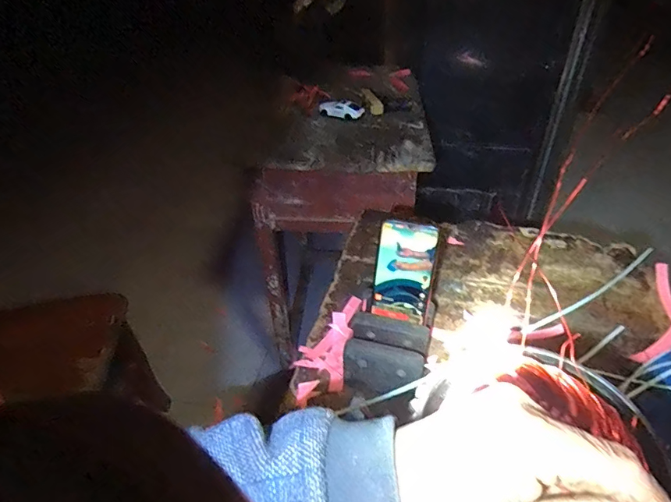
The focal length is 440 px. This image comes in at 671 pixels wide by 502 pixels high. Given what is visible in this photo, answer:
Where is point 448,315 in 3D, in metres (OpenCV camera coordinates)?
(0.178, 0.101, 0.691)

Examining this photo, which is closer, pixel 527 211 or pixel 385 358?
pixel 385 358

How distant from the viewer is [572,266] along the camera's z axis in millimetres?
755

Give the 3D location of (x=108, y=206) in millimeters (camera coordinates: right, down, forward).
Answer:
(-719, -142, 1386)

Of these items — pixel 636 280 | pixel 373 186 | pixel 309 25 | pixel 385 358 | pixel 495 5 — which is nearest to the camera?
pixel 385 358

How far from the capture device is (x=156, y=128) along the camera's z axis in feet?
4.004

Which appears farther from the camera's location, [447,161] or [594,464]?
[447,161]

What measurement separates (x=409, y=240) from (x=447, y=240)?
267mm

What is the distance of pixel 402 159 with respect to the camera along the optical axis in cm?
79.1

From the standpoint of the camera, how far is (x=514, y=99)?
118.4 centimetres

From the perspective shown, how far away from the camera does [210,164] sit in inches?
60.37

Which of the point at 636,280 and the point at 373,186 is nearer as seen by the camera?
the point at 636,280

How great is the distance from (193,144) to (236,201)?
284 mm

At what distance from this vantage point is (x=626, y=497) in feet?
0.623

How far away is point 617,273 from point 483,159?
617 mm

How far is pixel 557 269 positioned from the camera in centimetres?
75.4

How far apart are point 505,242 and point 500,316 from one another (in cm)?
18.1

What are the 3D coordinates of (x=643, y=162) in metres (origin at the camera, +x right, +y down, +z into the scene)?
(1.266, -0.364, 1.803)

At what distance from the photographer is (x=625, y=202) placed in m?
1.803

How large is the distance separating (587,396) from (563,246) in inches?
21.11

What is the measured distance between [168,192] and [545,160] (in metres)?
1.215

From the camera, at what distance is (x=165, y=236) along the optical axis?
1.613 metres

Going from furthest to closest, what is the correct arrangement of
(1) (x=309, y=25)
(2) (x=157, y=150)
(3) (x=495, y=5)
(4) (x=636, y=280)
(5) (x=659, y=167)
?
1. (5) (x=659, y=167)
2. (2) (x=157, y=150)
3. (1) (x=309, y=25)
4. (3) (x=495, y=5)
5. (4) (x=636, y=280)
